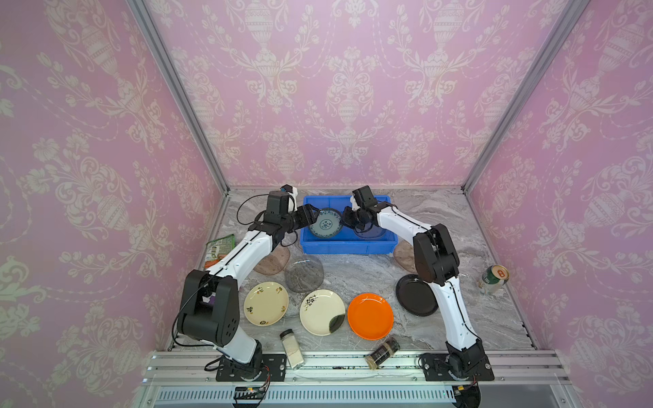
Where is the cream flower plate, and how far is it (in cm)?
(268, 301), 86.9 cm
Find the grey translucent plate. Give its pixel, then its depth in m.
(304, 273), 0.956 m
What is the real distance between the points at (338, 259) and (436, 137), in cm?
64.8
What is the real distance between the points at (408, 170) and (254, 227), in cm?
81.4
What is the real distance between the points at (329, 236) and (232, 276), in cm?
56.4
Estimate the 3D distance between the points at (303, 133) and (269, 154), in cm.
19.3
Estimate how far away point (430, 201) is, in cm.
118.9
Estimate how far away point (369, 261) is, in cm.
98.6
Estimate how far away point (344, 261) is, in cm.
98.5
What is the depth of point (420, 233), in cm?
63.7
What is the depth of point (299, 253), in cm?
100.7
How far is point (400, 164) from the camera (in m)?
1.162
